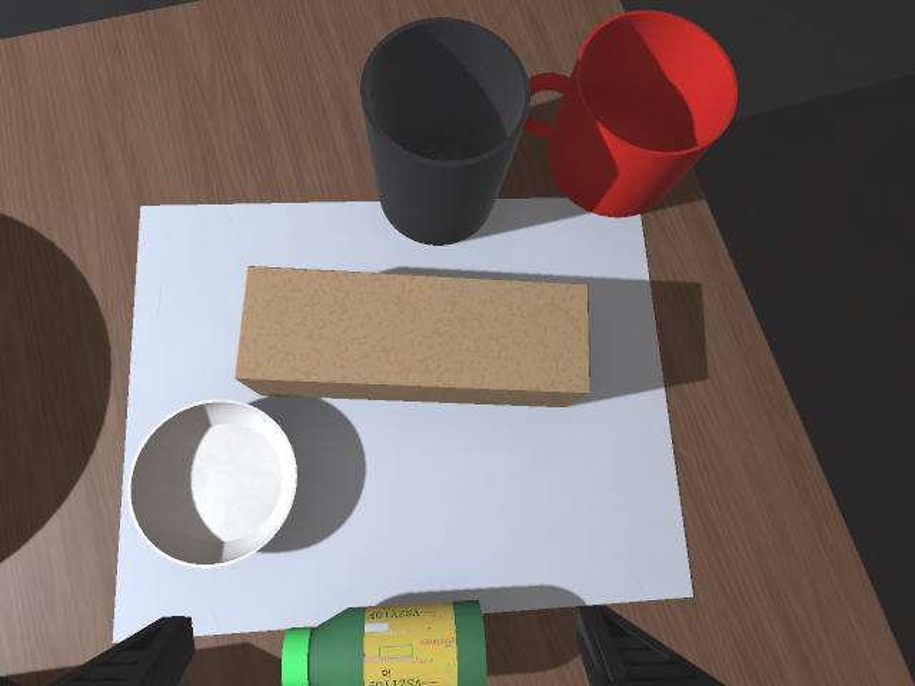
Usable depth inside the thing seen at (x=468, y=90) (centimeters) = 10.9
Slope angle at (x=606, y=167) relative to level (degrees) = 89
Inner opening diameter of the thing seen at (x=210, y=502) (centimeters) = 8.9
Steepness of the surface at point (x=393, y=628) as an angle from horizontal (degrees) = 42
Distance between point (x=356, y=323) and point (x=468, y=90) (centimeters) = 16.1
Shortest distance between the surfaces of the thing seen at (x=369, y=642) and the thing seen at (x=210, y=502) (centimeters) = 4.4
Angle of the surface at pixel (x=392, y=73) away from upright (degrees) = 1
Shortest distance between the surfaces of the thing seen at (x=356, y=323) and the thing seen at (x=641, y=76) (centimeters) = 7.7
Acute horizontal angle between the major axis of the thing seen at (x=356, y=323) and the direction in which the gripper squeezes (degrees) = 3
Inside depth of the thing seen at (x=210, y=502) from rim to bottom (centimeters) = 2.1
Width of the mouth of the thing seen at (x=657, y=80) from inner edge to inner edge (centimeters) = 9.3
